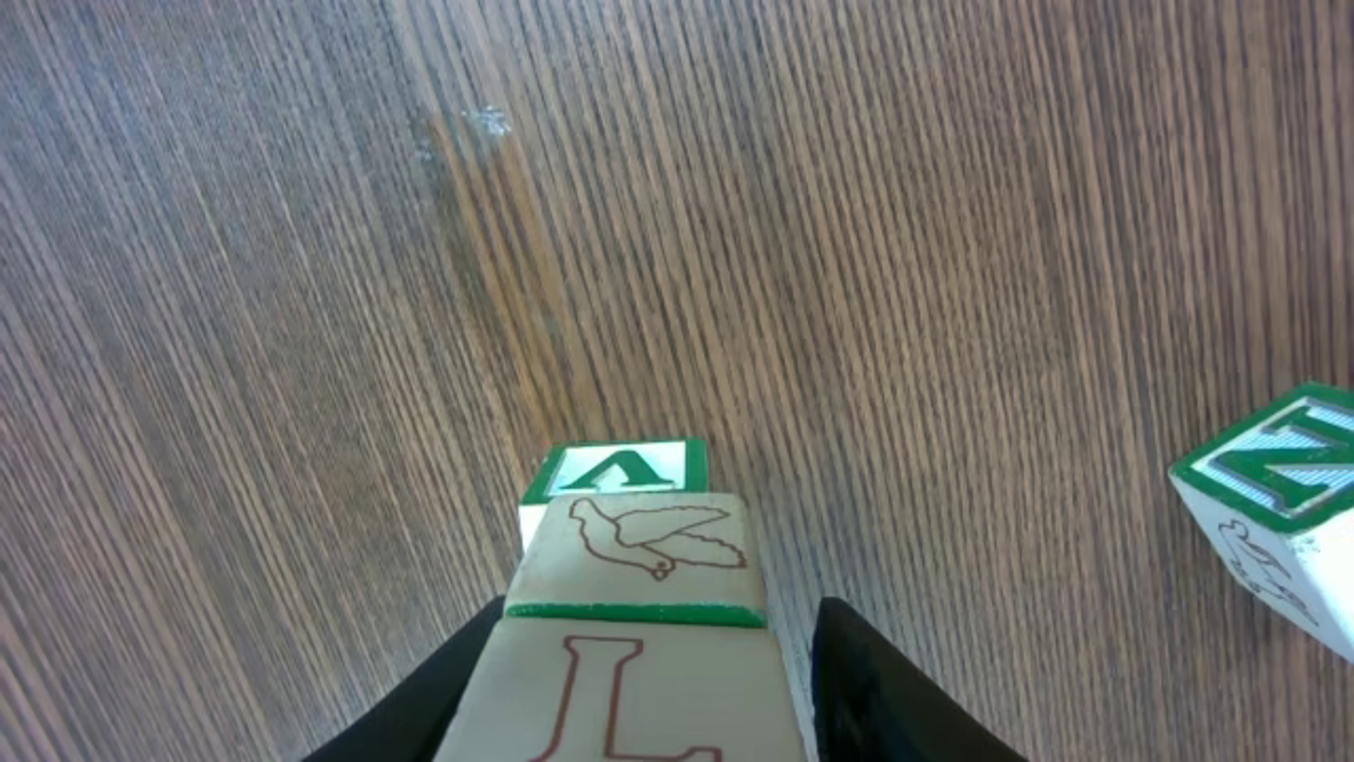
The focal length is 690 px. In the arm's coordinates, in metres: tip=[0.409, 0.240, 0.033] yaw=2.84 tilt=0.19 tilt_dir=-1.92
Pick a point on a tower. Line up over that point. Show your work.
Tower: pixel (637, 633)
Where the gripper would land: (669, 504)
Error right in the picture ~ -0.005 m
Error up in the picture ~ 0.011 m (measured in the arm's xy plane; from this camera angle, the point appears below the landing spot)
Picture right, in the arm's axes = (cos(yaw), sin(yaw)) = (cos(2.84), sin(2.84)) = (-0.955, 0.297)
Picture up, in the arm's axes = (-sin(yaw), cos(yaw)) = (-0.297, -0.955)
Move = error right * picture right + error up * picture up = -0.005 * (-0.955, 0.297) + 0.011 * (-0.297, -0.955) = (0.002, -0.012) m
Goal = tip + move = (0.409, 0.240) + (0.002, -0.012) = (0.411, 0.228) m
Length of the move = sqrt(0.002**2 + (-0.012)**2) = 0.012 m
Already lined up (within 0.02 m)? 0.012 < 0.02, so yes
